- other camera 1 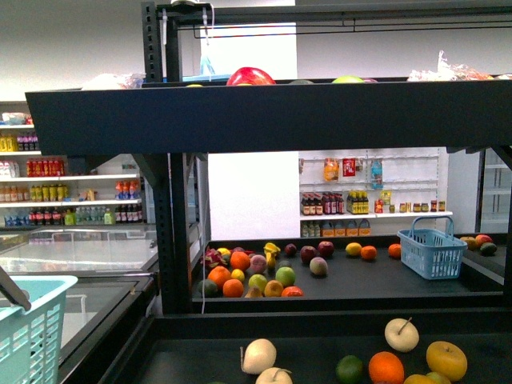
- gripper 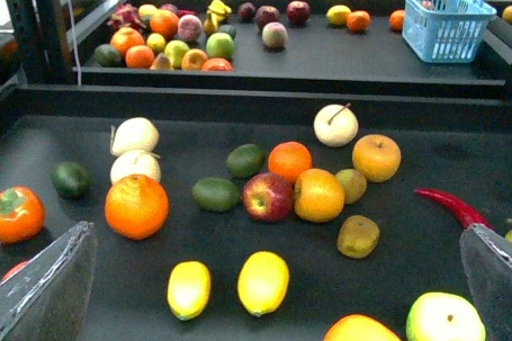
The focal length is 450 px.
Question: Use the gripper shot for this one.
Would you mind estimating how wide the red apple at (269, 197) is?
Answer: approx. 8.1 cm

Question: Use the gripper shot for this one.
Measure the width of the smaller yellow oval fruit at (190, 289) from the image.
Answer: approx. 5.7 cm

